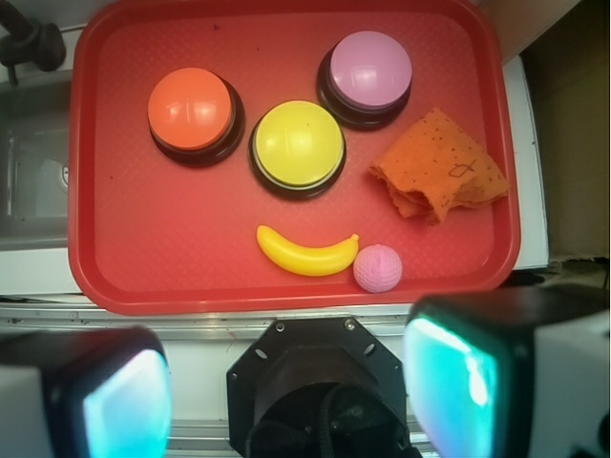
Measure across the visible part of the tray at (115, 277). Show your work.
Actual span ≈ 41.1 cm
Opposite edges: (70, 157), (512, 157)
Span in the image = 512 - 70 = 442 px
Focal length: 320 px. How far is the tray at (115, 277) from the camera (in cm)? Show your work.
Distance from the camera = focal length × actual span / span in the image = 320 × 41.1 / 442 = 29.8 cm
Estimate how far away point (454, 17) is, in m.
0.305
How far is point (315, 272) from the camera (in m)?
0.272
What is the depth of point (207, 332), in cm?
28.0
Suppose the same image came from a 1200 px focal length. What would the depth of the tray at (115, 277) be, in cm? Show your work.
Distance from the camera = focal length × actual span / span in the image = 1200 × 41.1 / 442 = 111.6 cm
